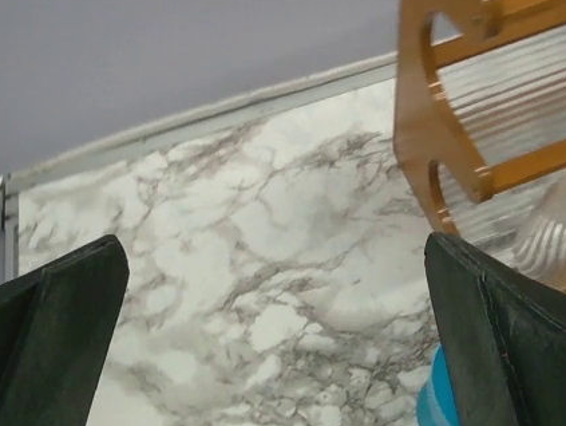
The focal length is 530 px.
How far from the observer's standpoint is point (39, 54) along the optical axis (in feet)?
1.747

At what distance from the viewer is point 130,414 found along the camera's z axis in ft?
1.685

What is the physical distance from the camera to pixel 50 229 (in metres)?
0.617

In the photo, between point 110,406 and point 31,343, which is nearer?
point 31,343

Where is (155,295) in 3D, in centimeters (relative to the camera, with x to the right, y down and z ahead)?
(-13.3, 8.6, 56.1)

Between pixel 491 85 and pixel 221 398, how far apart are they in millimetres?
456

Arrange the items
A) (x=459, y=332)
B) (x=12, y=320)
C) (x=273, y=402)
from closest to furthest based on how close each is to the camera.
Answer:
(x=12, y=320) < (x=459, y=332) < (x=273, y=402)

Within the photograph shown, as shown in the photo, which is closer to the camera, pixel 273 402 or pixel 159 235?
pixel 273 402

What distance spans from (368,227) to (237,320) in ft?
0.543

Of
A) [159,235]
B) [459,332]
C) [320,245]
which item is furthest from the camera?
[159,235]

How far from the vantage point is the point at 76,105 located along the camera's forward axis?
60.9cm

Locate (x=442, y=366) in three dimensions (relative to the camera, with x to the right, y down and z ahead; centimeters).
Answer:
(10.0, 9.6, 33.2)

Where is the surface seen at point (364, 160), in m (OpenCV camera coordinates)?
(0.093, -0.060, 0.590)

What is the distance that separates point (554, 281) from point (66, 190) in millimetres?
532

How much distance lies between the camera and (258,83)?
0.650m

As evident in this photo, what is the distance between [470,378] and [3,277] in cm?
62.0

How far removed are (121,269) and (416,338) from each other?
1.327 feet

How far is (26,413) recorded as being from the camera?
9.8 centimetres

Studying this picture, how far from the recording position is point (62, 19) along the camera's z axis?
0.503 m

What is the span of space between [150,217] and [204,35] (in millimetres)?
212

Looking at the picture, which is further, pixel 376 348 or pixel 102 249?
pixel 376 348

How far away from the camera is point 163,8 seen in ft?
1.710

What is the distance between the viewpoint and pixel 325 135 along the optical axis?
61.1 cm
